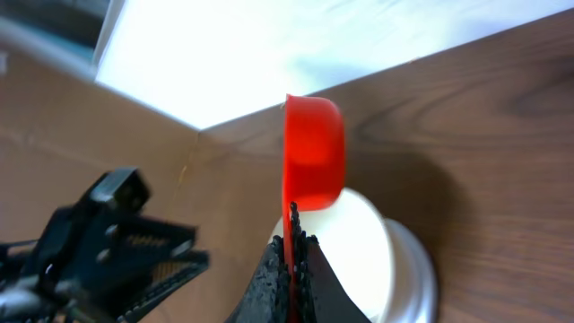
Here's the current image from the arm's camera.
In camera coordinates, pixel [46, 161] has a depth of 30.2 inches.
In camera coordinates, pixel [395, 38] has a depth of 15.5 inches.
In camera coordinates, pixel [291, 273] has a depth of 3.0 inches.
In camera coordinates, pixel [401, 196] has a depth of 14.2 inches.
In camera coordinates, pixel [211, 231] has a depth of 27.4 inches.
In camera coordinates, pixel [358, 205] has a depth of 11.5 inches.
Judging by eye, pixel [225, 71] is 23.4 inches from the camera.
The 3D distance between pixel [291, 273] and pixel [395, 38] comes to 15.8 inches.
